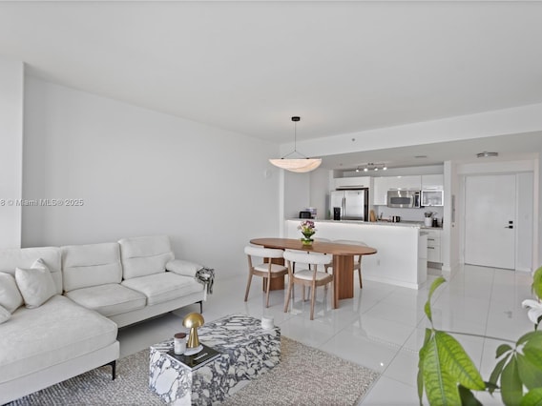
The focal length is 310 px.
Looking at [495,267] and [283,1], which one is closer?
[283,1]

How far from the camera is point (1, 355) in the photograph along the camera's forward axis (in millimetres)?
1842

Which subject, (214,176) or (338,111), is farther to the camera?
(214,176)

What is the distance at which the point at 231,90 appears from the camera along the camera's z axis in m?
3.55

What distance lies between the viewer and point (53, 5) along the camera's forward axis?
6.84 ft

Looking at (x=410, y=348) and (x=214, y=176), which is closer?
(x=410, y=348)

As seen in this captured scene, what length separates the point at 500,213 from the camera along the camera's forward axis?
6.82m

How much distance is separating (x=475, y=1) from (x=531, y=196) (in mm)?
6170

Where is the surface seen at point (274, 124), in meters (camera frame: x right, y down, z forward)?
(0.05, -1.26, 4.98)

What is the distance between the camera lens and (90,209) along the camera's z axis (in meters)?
3.74

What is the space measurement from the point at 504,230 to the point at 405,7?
655cm

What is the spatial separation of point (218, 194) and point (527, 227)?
6.30m

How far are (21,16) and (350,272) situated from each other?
443 cm

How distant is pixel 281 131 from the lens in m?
5.48

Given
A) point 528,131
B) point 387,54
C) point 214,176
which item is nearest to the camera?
point 387,54

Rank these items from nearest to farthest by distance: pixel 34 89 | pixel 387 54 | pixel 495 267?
pixel 387 54 → pixel 34 89 → pixel 495 267

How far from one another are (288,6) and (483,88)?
2.56 meters

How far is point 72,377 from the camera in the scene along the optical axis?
2.32m

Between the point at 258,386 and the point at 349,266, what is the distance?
2.58 metres

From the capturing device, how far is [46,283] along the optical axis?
2717 millimetres

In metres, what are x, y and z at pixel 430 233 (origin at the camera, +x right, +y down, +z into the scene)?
(3.42, 0.64, 6.74)

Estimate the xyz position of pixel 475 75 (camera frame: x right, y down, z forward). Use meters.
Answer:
(2.00, -1.25, 3.09)

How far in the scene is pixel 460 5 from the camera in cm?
203
